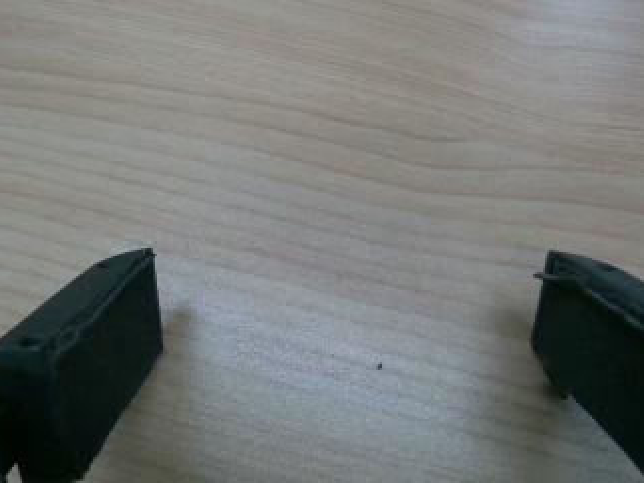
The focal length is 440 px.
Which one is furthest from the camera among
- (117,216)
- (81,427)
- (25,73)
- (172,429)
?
(25,73)

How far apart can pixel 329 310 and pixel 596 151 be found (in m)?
0.09

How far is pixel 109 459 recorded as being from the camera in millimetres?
87

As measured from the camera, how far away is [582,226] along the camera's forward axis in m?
0.12

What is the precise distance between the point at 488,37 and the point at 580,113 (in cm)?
4.1

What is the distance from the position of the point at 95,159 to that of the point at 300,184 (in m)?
0.06

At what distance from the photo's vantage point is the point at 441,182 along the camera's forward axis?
0.400 ft

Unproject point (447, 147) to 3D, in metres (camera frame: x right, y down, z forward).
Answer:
(0.036, -0.027, 0.127)

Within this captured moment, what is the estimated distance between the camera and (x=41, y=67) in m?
0.14

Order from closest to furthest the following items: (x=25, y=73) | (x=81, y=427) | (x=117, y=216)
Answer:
(x=81, y=427) → (x=117, y=216) → (x=25, y=73)

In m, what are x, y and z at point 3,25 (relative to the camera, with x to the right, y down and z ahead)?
(-0.111, -0.076, 0.148)

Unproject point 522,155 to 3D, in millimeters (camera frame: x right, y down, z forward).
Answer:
(57, -25, 127)

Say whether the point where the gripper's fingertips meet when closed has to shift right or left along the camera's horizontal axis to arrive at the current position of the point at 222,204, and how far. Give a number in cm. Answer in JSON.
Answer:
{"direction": "left", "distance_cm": 3.2}

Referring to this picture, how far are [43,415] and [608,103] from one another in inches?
6.45

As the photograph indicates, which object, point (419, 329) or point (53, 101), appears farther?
point (53, 101)

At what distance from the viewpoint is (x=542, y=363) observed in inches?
3.88

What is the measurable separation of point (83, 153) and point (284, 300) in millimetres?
74

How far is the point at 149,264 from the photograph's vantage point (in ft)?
0.27

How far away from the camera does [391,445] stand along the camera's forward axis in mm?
90

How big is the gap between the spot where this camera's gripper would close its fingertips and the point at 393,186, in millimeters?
27

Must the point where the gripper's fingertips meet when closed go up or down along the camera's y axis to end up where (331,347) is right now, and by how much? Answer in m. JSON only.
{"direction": "down", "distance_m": 0.018}

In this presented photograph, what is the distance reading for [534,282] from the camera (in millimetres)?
109

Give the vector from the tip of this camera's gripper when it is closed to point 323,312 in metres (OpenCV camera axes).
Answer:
(-0.005, 0.010, -0.009)

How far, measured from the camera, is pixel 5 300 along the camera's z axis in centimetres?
10.2

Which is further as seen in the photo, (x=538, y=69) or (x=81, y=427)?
(x=538, y=69)

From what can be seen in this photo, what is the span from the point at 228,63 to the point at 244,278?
0.08 meters

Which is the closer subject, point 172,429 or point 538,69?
point 172,429
